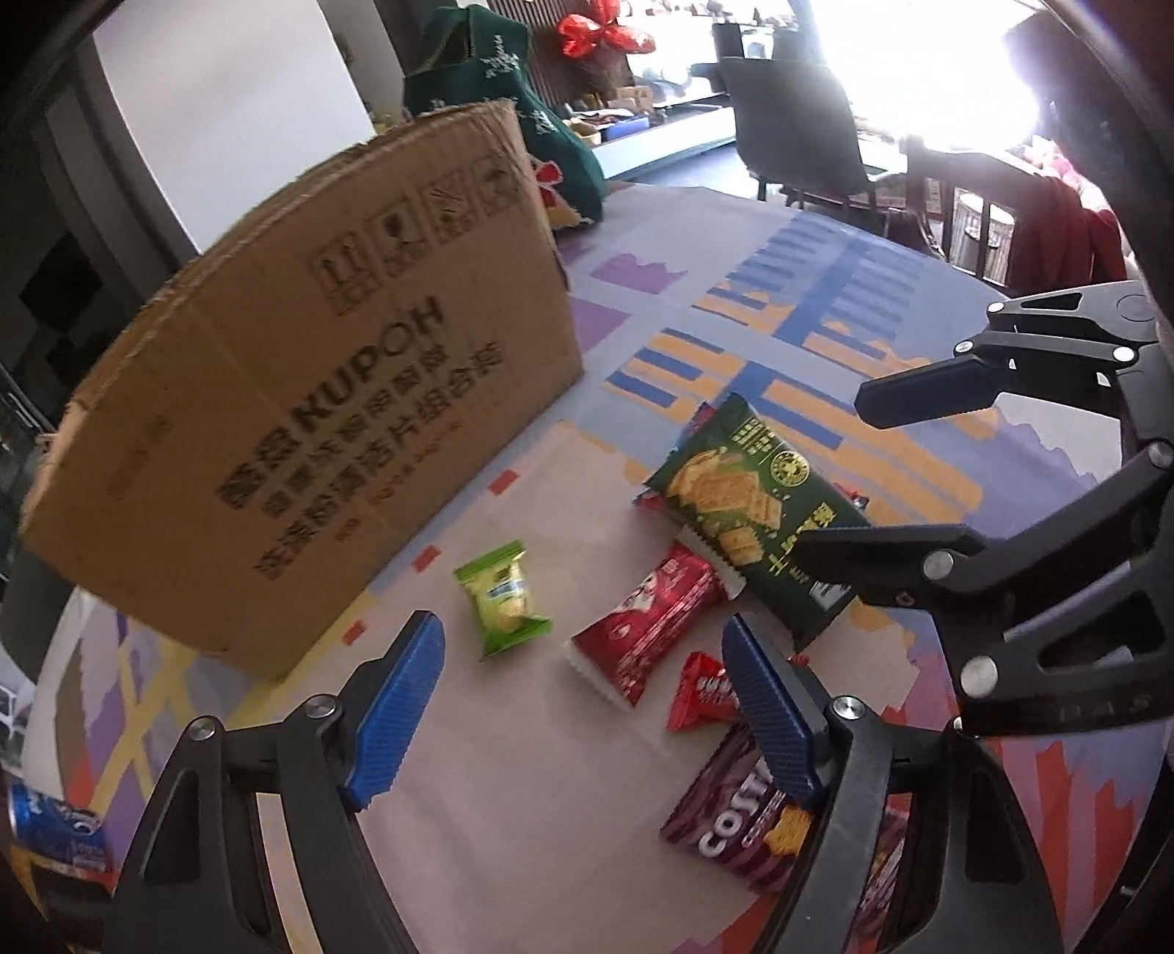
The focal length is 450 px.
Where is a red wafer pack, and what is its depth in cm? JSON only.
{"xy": [646, 632], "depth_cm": 13.7}
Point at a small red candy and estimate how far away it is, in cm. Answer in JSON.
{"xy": [701, 694], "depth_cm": 12.9}
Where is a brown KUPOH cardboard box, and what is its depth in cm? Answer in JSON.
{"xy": [309, 412], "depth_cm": 12.9}
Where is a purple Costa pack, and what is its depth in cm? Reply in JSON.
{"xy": [742, 815], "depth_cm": 10.6}
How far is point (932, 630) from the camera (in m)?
0.13
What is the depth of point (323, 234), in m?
0.10
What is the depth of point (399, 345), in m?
0.14
